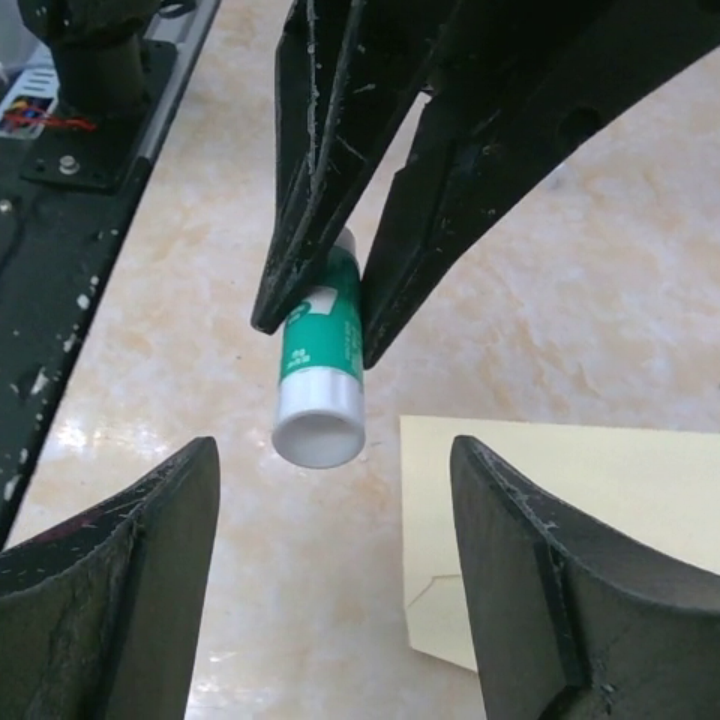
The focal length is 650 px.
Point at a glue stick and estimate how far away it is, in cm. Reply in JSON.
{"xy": [318, 428], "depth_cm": 13.2}
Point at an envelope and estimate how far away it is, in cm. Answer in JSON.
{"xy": [681, 488], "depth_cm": 36.5}
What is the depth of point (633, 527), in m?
0.348
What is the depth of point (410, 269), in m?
0.149
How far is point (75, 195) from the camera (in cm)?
45.4
